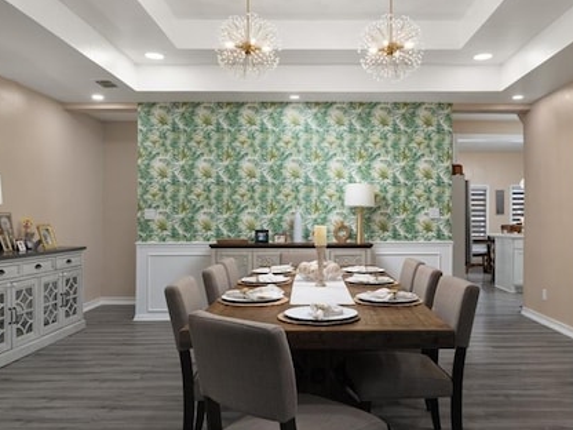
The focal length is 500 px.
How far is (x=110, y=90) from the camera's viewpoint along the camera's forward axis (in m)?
5.22

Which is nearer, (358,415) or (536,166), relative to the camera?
(358,415)

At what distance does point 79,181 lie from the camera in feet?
20.5

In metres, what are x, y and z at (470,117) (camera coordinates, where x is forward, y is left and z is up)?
(7.23, -2.73, 1.44)

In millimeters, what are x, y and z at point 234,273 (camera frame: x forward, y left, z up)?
(3766, 381, -439)

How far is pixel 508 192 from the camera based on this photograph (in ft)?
34.5

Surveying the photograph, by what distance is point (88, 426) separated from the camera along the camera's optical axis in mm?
2782

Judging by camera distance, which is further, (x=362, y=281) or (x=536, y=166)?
(x=536, y=166)

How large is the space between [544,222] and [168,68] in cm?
427

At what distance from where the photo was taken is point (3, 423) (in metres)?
2.86

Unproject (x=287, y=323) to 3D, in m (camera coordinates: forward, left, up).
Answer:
(1.96, -0.01, -0.43)

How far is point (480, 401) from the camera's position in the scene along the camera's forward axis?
9.75ft

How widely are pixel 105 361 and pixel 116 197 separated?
10.6ft

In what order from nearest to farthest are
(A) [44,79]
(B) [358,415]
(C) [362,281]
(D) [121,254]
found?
1. (B) [358,415]
2. (C) [362,281]
3. (A) [44,79]
4. (D) [121,254]

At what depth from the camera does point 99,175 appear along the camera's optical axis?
6.78 metres

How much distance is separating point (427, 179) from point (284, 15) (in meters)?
2.39

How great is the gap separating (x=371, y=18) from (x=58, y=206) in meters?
3.95

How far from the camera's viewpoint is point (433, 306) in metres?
2.66

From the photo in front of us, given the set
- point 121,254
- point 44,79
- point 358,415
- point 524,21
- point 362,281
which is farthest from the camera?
point 121,254

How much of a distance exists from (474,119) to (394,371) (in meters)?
6.25

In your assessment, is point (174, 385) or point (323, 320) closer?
point (323, 320)

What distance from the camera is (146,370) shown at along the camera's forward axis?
379 cm

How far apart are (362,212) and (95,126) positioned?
3717mm
